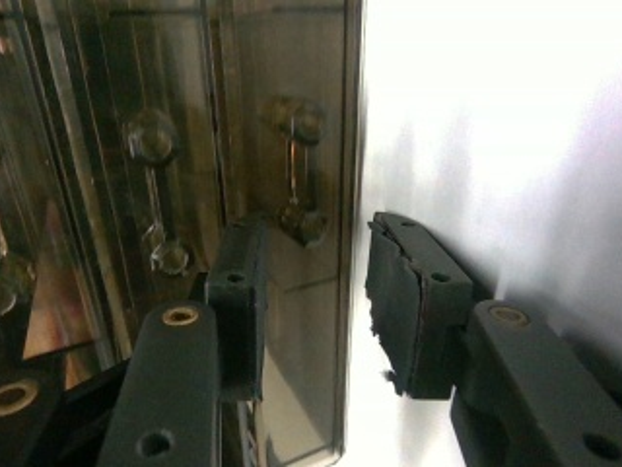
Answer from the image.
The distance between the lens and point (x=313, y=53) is 0.098 m.
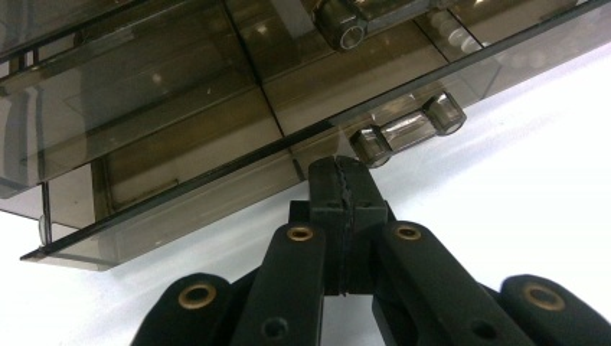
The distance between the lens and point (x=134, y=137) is 0.085 m.
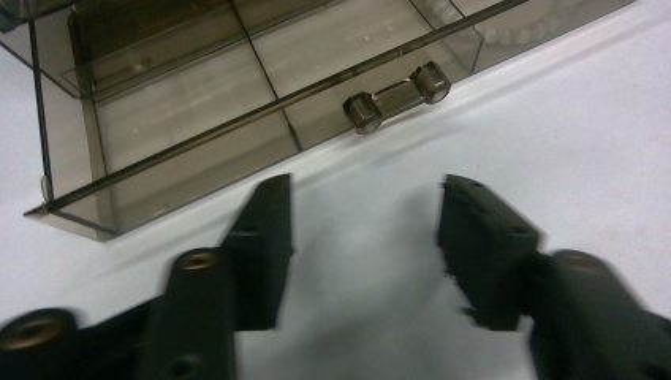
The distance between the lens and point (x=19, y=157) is 0.147 m.
